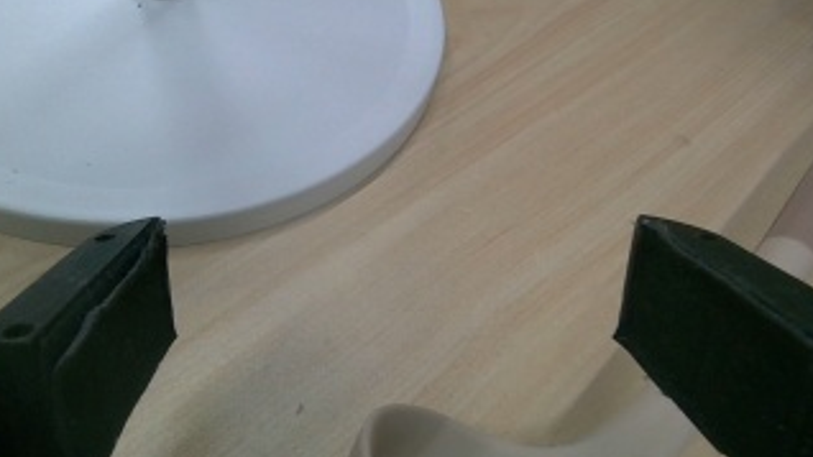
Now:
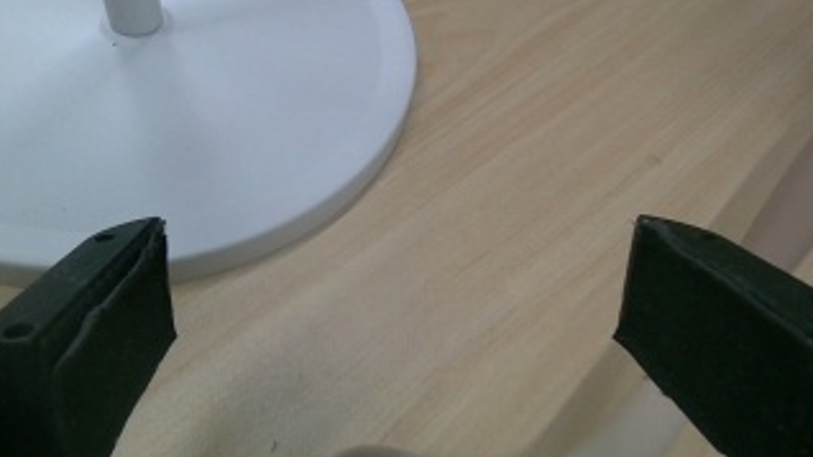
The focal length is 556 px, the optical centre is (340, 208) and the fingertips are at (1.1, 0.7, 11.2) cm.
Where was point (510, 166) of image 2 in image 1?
[537, 142]
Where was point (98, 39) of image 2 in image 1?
[123, 0]
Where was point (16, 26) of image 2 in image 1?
out of view
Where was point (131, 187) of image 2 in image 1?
[154, 147]
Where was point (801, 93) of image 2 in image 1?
out of view
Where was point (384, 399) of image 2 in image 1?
[412, 365]
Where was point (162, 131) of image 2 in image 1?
[186, 93]
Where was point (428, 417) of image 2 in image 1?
[457, 384]
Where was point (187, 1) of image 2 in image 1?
out of view
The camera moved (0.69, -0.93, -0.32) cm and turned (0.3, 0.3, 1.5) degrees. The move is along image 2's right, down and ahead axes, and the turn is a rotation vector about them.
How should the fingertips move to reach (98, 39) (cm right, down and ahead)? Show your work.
In image 1: (123, 0)
Lens distortion: small
With the camera's turn undone = (123, 0) rotated by (-0.3, -0.3, -1.5) degrees = (115, 9)
Disparity in y = 9 - 39 = -30 px
Pixels from centre = 9 - 208 = -199 px
Depth = (focal length · move down - pixels from centre · move ahead) / disparity = (556 · (-0.93) - (-199) · (-0.32)) / (-30) = (-517.08 - 63.68) / (-30) = -580.76 / (-30) = 19.4 cm
Right of the camera = (x - centre x) · depth / focal length = (98 - 340) · 19.4 / 556 = -8.4 cm
Down from the camera = (y - centre y) · depth / focal length = (39 - 208) · 19.4 / 556 = -5.9 cm
From the fingertips = (right, down, depth) - fingertips = (-8.4, -5.9, 19.4) - (1.1, 0.7, 11.2) = (-9.5, -6.6, 8.2) cm
Is that point where the fingertips would close? no
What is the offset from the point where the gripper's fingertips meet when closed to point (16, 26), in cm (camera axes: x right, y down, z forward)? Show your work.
In image 1: out of view, so can't triangulate
Depth by eye ≈ 18.9 cm
Right of the camera = (x - centre x) · depth / focal length = (16 - 340) · 18.9 / 556 = -11.0 cm
Down from the camera = (y - centre y) · depth / focal length = (26 - 208) · 18.9 / 556 = -6.2 cm
From the fingertips = (right, down, depth) - fingertips = (-11.0, -6.2, 18.9) - (1.1, 0.7, 11.2) = (-12.1, -6.9, 7.7) cm
Is that point where the fingertips would close? no
